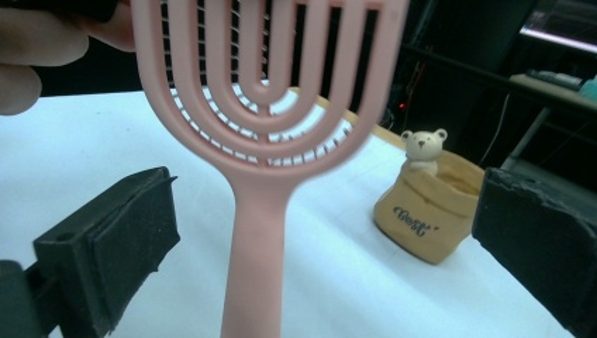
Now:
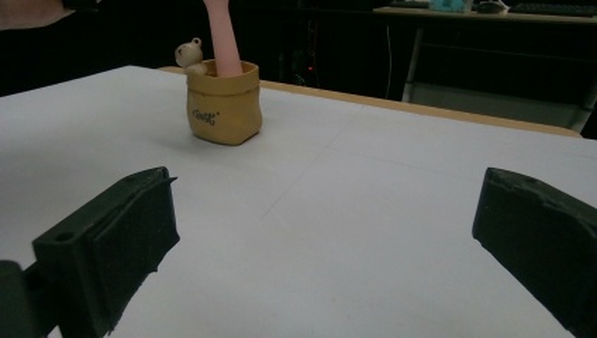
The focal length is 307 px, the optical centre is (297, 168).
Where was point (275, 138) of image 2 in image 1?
[474, 265]
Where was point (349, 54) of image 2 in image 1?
[452, 106]
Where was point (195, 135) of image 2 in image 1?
[376, 226]
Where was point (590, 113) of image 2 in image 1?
out of view
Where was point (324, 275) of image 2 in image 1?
out of view
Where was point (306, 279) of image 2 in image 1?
out of view
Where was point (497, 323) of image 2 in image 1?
out of view
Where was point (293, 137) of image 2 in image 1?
[497, 271]
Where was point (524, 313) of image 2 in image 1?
out of view
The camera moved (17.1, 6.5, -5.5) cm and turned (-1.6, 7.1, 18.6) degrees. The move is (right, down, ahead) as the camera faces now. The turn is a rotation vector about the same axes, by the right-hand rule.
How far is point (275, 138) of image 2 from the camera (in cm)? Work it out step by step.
Same point in image 1: (474, 265)
Lens distortion: small
With the camera's turn undone = (474, 265) rotated by (1.6, -7.1, -18.6) degrees = (444, 199)
Parallax in x = 444 - 275 = 169 px
Pixels from centre = 444 - 297 = 147 px
Depth = (focal length · move right - pixels from centre · move ahead) / parallax = (307 · 17.1 - 147 · (-5.5)) / 169 = (5249.7 - (-808.5)) / 169 = 6058.2 / 169 = 35.8 cm
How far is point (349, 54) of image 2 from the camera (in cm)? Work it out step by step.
Same point in image 1: (452, 106)
Lens distortion: small
With the camera's turn undone = (452, 106) rotated by (1.6, -7.1, -18.6) degrees = (381, 62)
Parallax in x = 381 - 349 = 32 px
Pixels from centre = 381 - 297 = 84 px
Depth = (focal length · move right - pixels from centre · move ahead) / parallax = (307 · 17.1 - 84 · (-5.5)) / 32 = (5249.7 - (-462)) / 32 = 5711.7 / 32 = 178.5 cm
